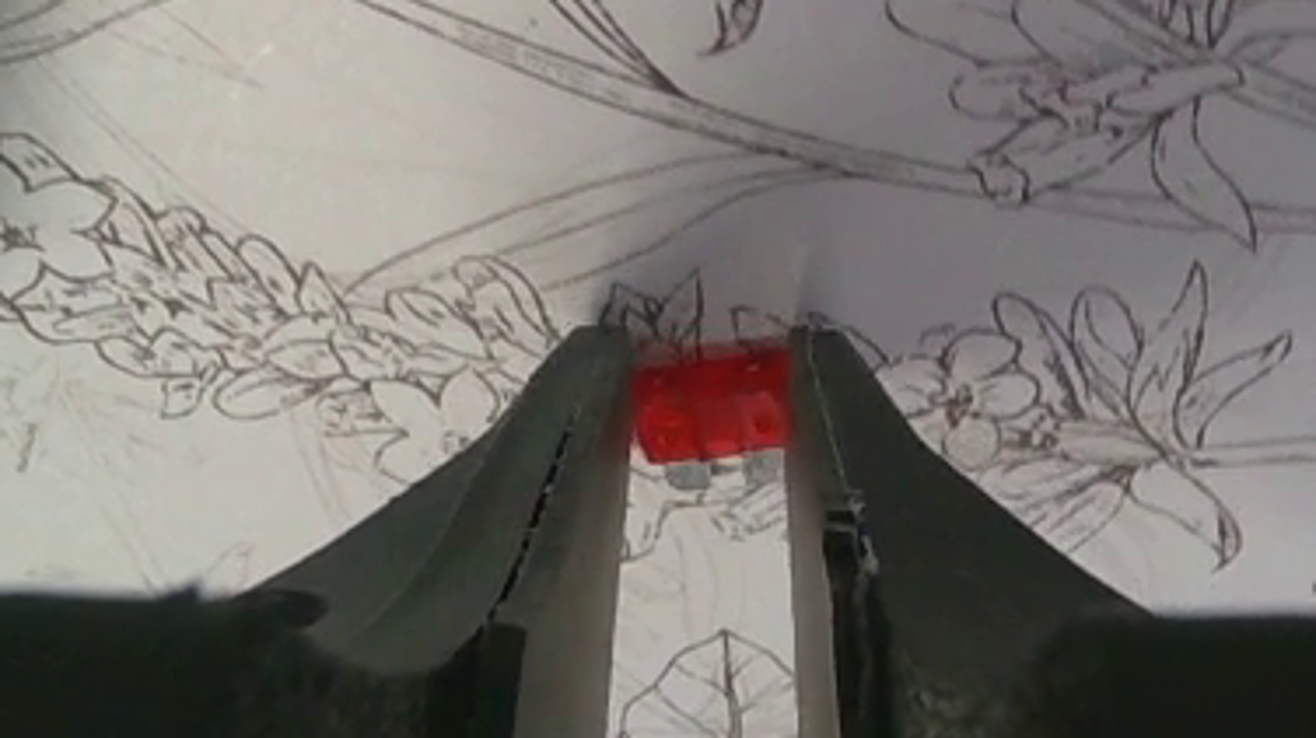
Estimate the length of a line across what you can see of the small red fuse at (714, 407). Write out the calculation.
True size ~ 1.3 cm
Edge pixels: (705, 347), (722, 458)
Size in pixels = sqrt((722 - 705)**2 + (458 - 347)**2) = 112 px
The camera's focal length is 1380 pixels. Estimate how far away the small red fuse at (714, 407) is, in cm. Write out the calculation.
Distance = focal length * true size / size in pixels = 1380 * 1.3 / 112 = 16.0 cm
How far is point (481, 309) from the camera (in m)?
0.147
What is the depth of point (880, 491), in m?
0.097
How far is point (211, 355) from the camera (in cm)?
15.0
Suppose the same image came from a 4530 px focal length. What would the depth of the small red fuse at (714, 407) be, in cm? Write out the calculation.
Distance = focal length * true size / size in pixels = 4530 * 1.3 / 112 = 52.6 cm
